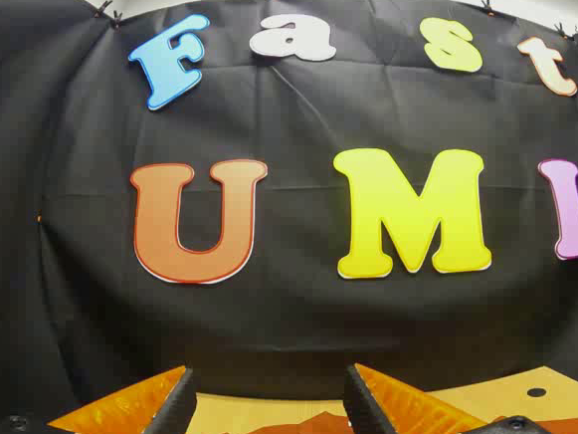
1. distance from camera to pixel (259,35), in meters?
0.749 meters.
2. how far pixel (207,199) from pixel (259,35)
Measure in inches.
21.4 inches.
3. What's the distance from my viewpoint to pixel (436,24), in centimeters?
74.5 centimeters.
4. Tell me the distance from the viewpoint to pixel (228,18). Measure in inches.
30.8 inches.
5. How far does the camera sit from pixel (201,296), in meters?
0.641 meters.
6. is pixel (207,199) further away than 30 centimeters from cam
Yes.
